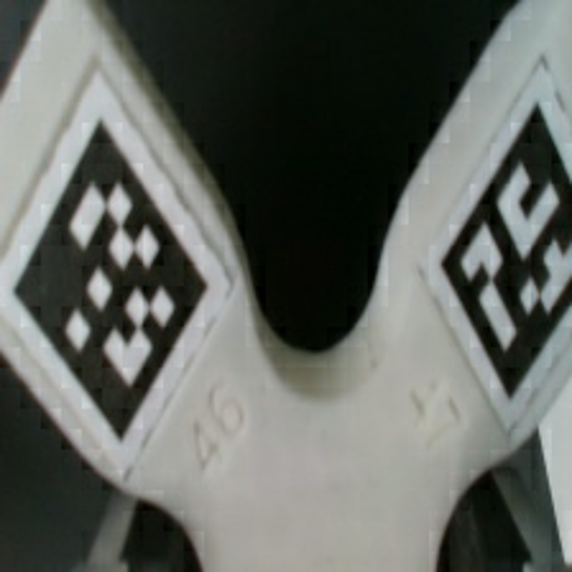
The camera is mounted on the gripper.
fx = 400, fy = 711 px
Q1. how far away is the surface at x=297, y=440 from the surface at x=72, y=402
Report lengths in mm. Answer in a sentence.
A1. distance from the surface at x=72, y=402 to the surface at x=297, y=440 is roughly 35 mm

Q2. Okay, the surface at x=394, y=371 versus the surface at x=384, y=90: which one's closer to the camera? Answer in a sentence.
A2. Of the surface at x=394, y=371 and the surface at x=384, y=90, the one in front from the camera's view is the surface at x=394, y=371.

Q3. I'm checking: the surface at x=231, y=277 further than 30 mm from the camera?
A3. yes

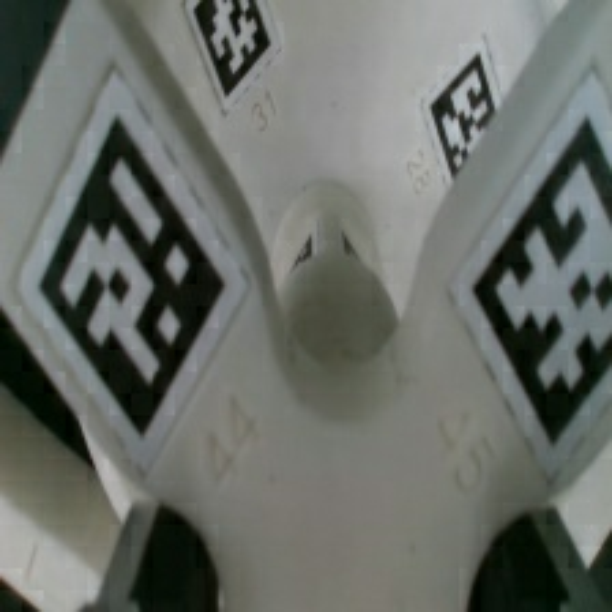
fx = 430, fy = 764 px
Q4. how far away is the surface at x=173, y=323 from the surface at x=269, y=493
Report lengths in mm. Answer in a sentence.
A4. distance from the surface at x=269, y=493 to the surface at x=173, y=323 is roughly 21 mm

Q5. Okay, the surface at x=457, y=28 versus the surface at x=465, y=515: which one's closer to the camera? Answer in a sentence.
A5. Of the surface at x=457, y=28 and the surface at x=465, y=515, the one in front from the camera's view is the surface at x=465, y=515.

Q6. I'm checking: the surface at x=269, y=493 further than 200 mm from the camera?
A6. no

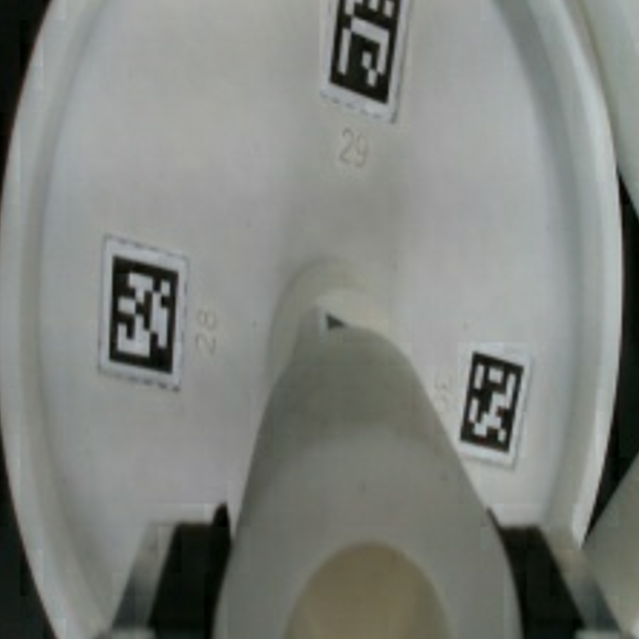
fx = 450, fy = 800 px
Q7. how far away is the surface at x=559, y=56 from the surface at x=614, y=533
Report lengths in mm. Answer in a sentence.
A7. distance from the surface at x=614, y=533 to the surface at x=559, y=56 is roughly 111 mm

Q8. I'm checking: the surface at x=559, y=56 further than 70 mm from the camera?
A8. yes

